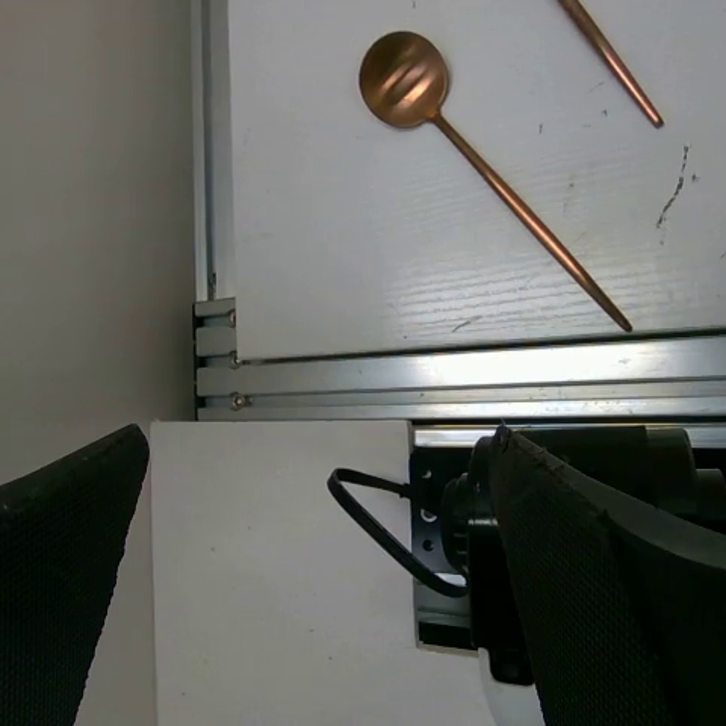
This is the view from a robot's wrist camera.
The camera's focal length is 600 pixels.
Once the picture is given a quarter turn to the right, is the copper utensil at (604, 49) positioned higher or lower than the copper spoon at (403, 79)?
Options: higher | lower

lower

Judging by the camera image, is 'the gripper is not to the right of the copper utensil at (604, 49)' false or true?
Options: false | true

true

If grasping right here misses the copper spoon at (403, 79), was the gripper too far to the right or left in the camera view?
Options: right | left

left

